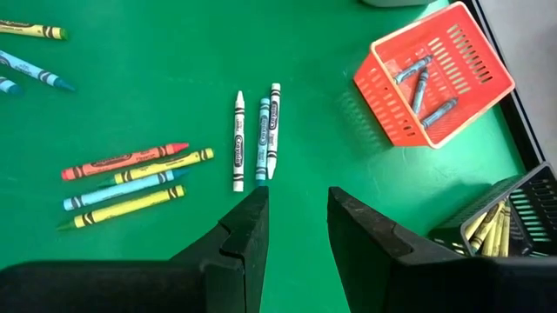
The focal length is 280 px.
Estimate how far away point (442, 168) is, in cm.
32.5
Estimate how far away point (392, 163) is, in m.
0.304
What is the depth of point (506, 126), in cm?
37.2
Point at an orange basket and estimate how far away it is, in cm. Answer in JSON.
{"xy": [471, 77], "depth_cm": 33.0}
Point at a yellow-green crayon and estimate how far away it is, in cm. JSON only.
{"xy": [204, 155], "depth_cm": 23.9}
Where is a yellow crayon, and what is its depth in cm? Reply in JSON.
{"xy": [124, 208], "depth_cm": 21.2}
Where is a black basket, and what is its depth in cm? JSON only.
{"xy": [531, 188], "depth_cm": 31.6}
